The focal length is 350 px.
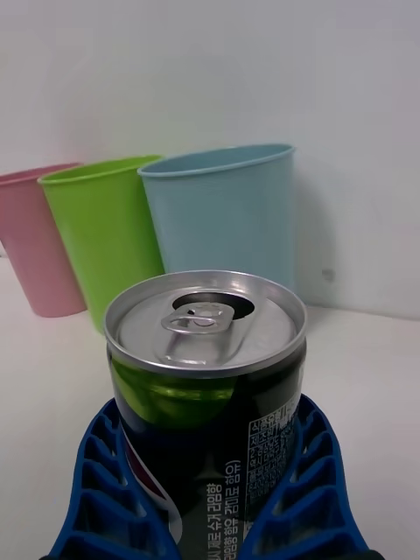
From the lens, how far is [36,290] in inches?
21.37

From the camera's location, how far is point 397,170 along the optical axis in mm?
362

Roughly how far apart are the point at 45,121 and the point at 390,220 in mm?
572

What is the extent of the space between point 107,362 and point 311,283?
0.289 metres

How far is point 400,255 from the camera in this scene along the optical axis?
0.398 m

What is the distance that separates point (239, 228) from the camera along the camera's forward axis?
31.4 centimetres

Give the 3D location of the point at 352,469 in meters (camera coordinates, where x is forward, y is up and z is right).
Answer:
(0.264, -0.145, 0.113)

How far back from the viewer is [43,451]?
0.321 m

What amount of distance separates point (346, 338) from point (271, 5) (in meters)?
0.372

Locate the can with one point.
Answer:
(207,394)

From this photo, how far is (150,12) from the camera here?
16.48 inches

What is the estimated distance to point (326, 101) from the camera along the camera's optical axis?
1.205 feet

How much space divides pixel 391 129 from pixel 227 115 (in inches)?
7.41

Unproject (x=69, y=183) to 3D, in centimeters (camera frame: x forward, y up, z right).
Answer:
(37.9, 11.0, -15.1)

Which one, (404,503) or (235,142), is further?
(235,142)

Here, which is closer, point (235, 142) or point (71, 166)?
point (235, 142)

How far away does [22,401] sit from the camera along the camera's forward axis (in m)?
0.389

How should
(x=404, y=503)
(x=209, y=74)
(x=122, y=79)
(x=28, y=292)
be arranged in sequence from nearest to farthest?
1. (x=404, y=503)
2. (x=209, y=74)
3. (x=122, y=79)
4. (x=28, y=292)
